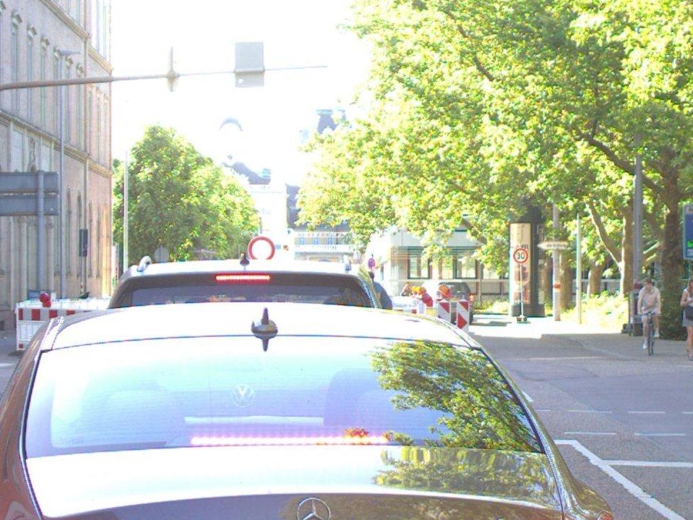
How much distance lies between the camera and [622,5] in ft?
183

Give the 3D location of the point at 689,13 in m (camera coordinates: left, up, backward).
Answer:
(-7.57, 5.40, -54.69)

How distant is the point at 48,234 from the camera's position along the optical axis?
69819 millimetres

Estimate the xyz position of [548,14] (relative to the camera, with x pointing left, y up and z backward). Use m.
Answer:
(-5.35, 6.44, -65.73)

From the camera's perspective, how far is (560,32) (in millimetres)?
66857

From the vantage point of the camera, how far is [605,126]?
249ft

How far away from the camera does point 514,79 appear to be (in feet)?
224

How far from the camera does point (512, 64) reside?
2845 inches

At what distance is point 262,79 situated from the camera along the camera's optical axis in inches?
1890

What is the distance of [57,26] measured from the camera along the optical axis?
72.3 metres

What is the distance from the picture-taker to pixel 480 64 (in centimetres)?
7598

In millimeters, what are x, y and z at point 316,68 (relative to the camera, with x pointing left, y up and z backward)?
(583, 3670, -47893)
